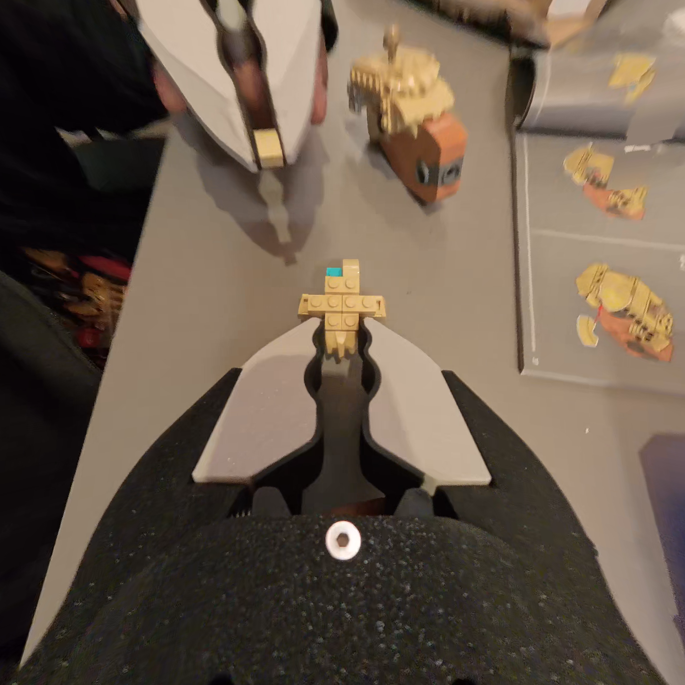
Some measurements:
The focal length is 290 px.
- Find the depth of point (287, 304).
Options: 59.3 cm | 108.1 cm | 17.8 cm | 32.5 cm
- 17.8 cm
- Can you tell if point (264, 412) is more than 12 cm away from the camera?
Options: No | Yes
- No
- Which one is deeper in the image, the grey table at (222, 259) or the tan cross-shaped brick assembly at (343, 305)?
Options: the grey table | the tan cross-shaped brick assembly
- the grey table
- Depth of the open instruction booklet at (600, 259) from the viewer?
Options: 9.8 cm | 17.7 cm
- 17.7 cm
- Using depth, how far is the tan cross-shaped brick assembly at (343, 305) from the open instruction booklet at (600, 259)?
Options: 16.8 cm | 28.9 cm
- 16.8 cm
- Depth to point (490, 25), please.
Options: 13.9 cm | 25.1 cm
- 25.1 cm
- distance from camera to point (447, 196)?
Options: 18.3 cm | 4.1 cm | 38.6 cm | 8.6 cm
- 18.3 cm
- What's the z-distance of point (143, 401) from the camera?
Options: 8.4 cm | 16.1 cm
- 16.1 cm
